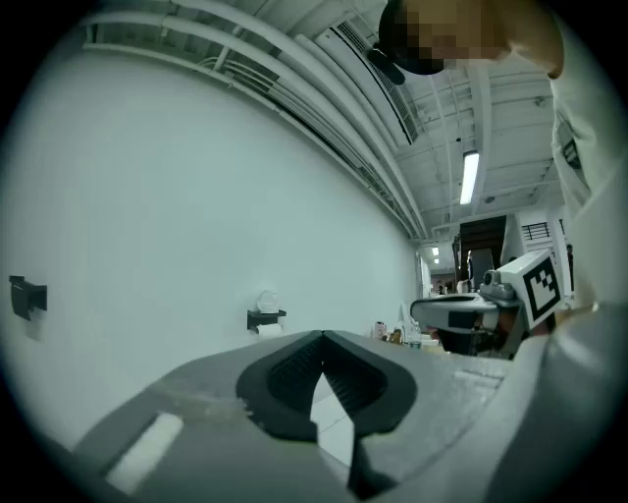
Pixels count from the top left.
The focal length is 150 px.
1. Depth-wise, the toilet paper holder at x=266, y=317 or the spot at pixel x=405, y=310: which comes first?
It's the toilet paper holder at x=266, y=317.
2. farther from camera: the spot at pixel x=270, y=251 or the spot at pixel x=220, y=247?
The spot at pixel x=270, y=251, I'd say.
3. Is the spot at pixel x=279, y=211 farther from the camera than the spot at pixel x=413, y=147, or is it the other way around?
My answer is the spot at pixel x=413, y=147.
